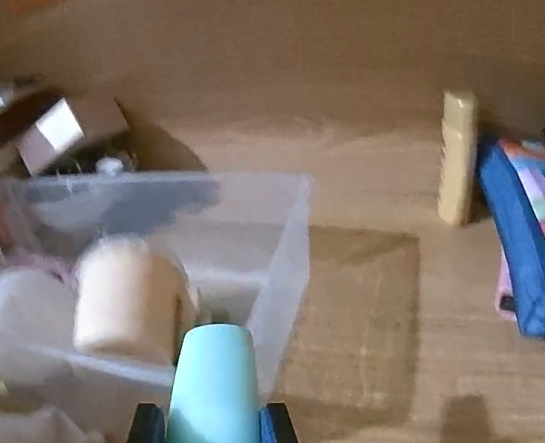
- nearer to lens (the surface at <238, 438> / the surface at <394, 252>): surface at <238, 438>
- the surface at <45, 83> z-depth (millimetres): 406
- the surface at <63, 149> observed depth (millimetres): 357
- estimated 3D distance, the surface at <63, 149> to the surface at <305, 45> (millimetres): 212
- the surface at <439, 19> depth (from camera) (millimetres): 322
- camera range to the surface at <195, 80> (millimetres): 389
